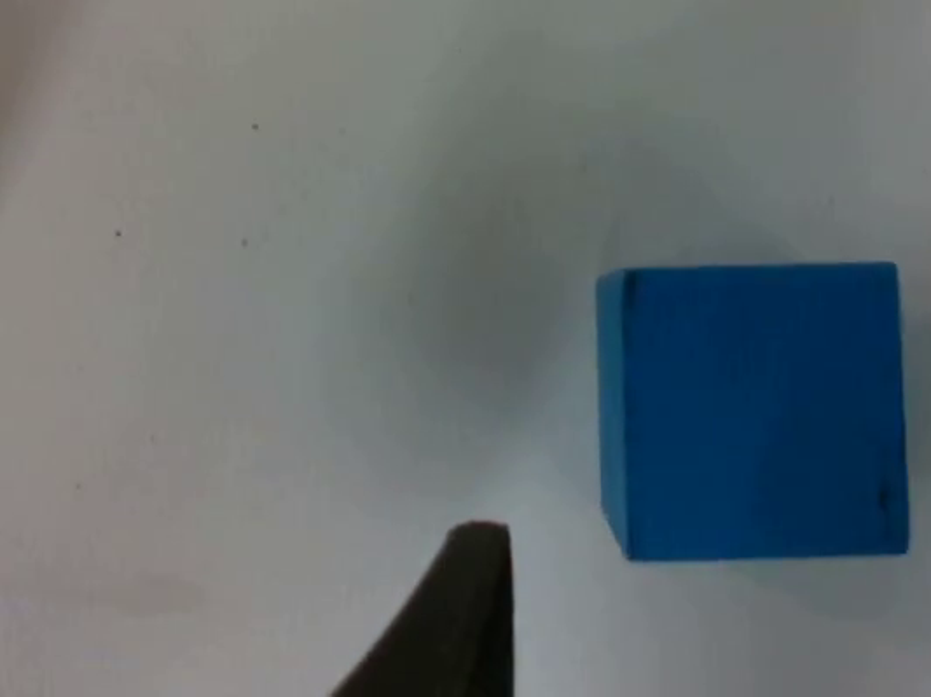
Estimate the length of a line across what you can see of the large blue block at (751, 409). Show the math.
True span: about 4.8 cm
Opposite edges: (747, 266), (756, 558)
Span in pixels = sqrt((756 - 747)^2 + (558 - 266)^2) = 292 px
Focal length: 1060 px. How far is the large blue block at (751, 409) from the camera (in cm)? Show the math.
Depth = focal length * true span / span in pixels = 1060 * 4.8 / 292 = 17.4 cm
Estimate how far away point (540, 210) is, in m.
0.23
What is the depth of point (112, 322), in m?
0.22
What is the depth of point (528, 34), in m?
0.23
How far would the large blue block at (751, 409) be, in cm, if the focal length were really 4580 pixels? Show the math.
Depth = focal length * true span / span in pixels = 4580 * 4.8 / 292 = 75.3 cm
